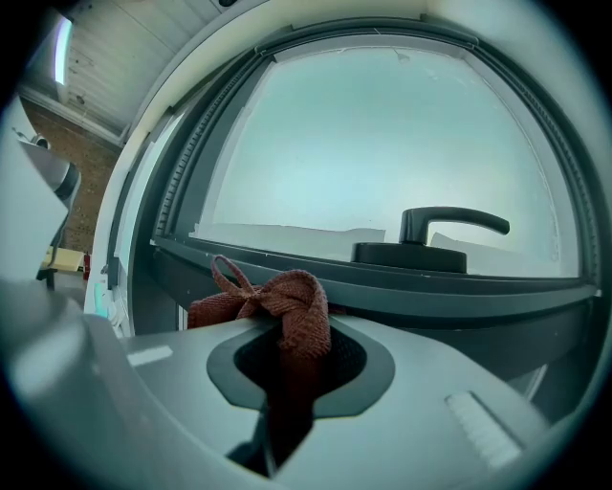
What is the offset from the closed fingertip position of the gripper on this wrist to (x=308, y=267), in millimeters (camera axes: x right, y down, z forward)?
(10, -30, 13)

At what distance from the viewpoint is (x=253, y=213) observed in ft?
0.75

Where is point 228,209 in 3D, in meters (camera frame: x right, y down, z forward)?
(-0.149, -0.059, 0.256)

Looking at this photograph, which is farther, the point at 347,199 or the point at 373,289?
the point at 347,199

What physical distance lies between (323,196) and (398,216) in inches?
3.91

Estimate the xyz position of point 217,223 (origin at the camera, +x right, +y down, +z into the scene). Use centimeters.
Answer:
(-17.3, -3.2, 26.0)

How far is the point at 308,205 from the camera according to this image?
19.8 centimetres

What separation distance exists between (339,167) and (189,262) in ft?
0.81

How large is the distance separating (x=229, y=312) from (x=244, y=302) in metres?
0.01

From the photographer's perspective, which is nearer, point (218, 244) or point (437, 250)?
point (437, 250)

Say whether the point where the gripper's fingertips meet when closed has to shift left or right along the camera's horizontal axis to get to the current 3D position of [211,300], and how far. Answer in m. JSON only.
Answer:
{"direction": "left", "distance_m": 0.064}

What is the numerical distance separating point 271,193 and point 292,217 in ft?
0.20

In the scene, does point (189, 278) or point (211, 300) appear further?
point (189, 278)

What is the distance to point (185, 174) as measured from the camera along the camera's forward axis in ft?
0.78

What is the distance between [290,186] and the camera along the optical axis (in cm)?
21.5

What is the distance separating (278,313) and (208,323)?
0.190 ft

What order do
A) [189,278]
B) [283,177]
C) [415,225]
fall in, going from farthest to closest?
[283,177], [189,278], [415,225]

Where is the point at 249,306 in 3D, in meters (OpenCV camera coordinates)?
(-0.038, 0.045, 0.089)

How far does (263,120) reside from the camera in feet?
0.92

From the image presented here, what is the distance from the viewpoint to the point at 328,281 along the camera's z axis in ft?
0.33

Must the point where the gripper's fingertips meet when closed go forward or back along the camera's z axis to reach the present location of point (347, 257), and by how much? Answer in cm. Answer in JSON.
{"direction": "forward", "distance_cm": 5.7}

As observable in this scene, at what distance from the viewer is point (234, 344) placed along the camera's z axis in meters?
0.05

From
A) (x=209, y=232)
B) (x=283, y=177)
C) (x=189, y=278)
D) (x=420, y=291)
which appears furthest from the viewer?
(x=209, y=232)

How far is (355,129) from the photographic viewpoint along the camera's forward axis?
0.20m

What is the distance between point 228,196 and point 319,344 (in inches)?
11.49

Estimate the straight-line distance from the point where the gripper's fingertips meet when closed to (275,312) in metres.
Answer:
0.03

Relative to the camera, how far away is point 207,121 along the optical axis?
0.25 metres
